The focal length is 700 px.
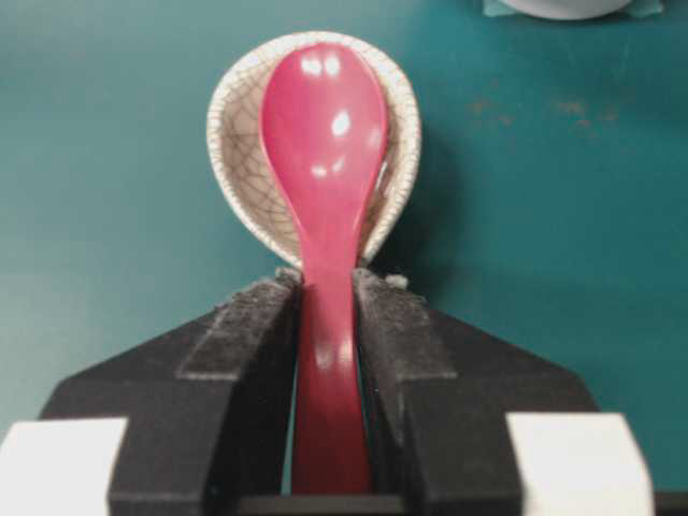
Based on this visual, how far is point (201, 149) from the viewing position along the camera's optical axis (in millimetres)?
233

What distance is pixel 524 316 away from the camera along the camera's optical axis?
196mm

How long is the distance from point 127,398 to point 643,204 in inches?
7.08

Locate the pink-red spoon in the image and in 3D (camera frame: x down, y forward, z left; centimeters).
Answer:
[325, 151], at (-3.2, 19.0, 0.4)

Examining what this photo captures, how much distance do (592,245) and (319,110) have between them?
90mm

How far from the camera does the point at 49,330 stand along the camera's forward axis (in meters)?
0.200

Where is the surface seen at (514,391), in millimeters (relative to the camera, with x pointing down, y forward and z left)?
(15, 85, -21)

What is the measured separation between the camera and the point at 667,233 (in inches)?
8.20

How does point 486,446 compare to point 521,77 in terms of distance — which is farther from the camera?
point 521,77

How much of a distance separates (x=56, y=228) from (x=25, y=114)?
54 millimetres

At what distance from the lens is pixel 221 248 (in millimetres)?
213

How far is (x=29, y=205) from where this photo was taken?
22.5 centimetres

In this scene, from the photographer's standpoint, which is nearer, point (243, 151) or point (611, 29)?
point (243, 151)

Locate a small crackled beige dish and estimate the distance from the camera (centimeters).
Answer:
(239, 161), 20.2 centimeters

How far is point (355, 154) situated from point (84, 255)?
90mm

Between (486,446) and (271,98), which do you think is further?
(271,98)

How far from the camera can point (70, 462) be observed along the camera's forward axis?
0.072 metres

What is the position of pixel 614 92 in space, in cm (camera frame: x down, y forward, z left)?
(-6.0, 23.8, -9.4)

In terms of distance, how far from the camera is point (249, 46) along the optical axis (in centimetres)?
25.8
